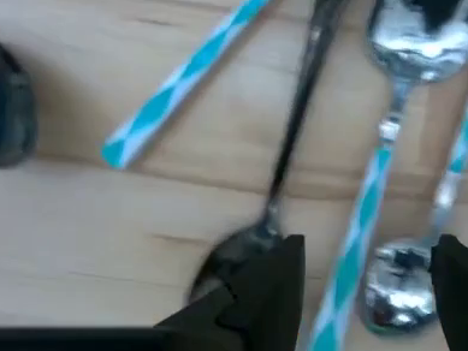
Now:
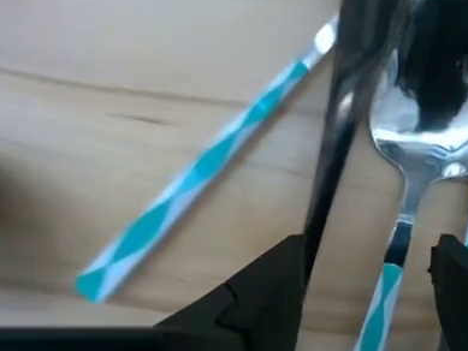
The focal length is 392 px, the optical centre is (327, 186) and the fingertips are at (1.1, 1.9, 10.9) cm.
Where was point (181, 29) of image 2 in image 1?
out of view
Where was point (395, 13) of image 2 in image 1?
out of view
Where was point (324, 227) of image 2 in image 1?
[304, 114]
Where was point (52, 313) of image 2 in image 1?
[80, 180]
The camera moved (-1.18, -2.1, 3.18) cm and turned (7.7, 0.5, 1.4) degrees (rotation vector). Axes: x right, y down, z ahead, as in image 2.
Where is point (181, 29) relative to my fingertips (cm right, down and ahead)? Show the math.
Match in image 1: out of view, so can't triangulate
Estimated depth ≈ 13.1 cm
Right of the camera = (x − centre x) × depth ÷ focal length = (181 − 327) × 13.1 ÷ 392 = -4.9 cm
Down from the camera = (y − centre y) × depth ÷ focal length = (29 − 186) × 13.1 ÷ 392 = -5.2 cm
From the fingertips = (right, down, depth) − fingertips = (-4.9, -5.2, 13.1) − (1.1, 1.9, 10.9) = (-6.0, -7.1, 2.2) cm
Is that point where the fingertips would close? no
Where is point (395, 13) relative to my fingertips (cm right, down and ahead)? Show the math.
Match in image 1: out of view, so can't triangulate
Estimated depth ≈ 12.1 cm
Right of the camera = (x − centre x) × depth ÷ focal length = (395 − 327) × 12.1 ÷ 392 = 2.1 cm
Down from the camera = (y − centre y) × depth ÷ focal length = (13 − 186) × 12.1 ÷ 392 = -5.3 cm
From the fingertips = (right, down, depth) − fingertips = (2.1, -5.3, 12.1) − (1.1, 1.9, 10.9) = (1.0, -7.2, 1.2) cm
Is that point where the fingertips would close? no
